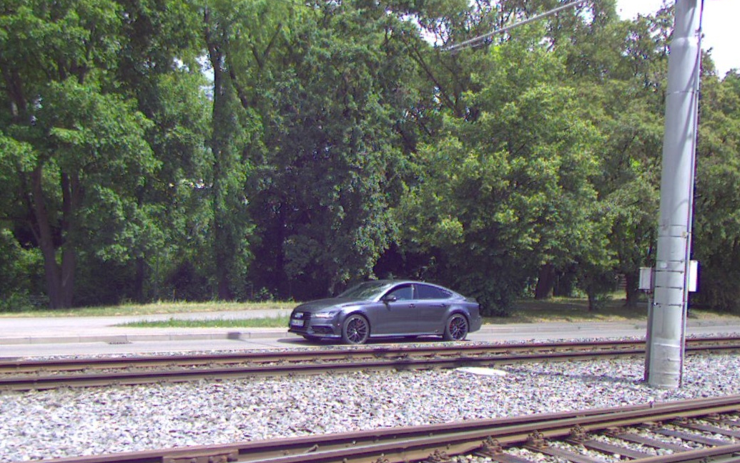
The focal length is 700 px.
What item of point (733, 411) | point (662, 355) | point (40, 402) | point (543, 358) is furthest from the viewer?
point (543, 358)

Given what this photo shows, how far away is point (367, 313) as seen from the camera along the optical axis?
1554 cm

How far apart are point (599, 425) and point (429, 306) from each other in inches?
360

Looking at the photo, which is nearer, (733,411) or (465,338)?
(733,411)

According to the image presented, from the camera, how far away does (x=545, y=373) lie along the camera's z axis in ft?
34.8

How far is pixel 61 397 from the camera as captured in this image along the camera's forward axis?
23.8ft

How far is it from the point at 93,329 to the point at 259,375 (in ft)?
21.6

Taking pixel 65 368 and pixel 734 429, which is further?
pixel 65 368

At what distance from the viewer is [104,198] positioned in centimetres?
1951

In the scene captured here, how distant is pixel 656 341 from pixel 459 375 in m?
2.76

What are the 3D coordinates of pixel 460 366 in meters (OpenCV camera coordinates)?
(1.35, 1.98, 10.91)

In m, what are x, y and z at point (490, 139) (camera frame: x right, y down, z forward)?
(4.10, -3.07, 25.77)

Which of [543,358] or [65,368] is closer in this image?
[65,368]

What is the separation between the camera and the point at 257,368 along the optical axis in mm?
9784

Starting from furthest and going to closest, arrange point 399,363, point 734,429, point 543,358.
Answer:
point 543,358 → point 399,363 → point 734,429

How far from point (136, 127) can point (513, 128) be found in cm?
1222

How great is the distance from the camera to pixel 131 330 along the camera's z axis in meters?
14.9

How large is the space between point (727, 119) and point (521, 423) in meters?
26.3

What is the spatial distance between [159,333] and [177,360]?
15.5 feet

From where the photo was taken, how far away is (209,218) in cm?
3031

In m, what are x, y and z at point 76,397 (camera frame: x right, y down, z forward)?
(-3.22, 1.74, 7.31)

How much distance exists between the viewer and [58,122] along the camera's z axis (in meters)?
20.0

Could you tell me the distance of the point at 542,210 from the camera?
23.0 metres
